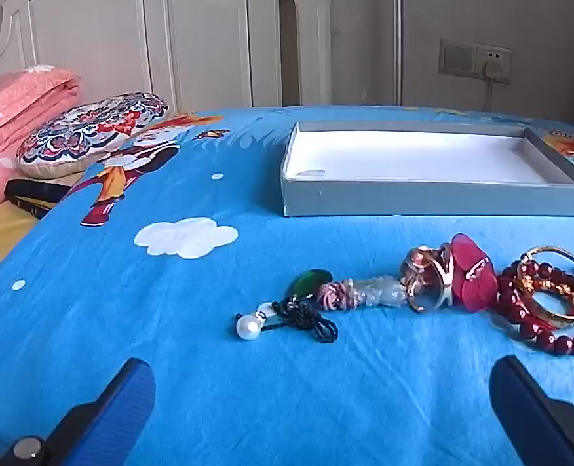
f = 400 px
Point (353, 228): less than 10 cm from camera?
nope
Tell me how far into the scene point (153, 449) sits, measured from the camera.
16.4 cm
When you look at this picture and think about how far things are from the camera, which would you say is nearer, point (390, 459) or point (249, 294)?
point (390, 459)
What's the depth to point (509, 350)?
19.5 cm
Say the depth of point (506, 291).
21.9 cm
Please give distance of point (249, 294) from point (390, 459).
14.0 cm
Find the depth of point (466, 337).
20.8 cm
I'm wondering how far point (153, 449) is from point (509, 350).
19.6 cm
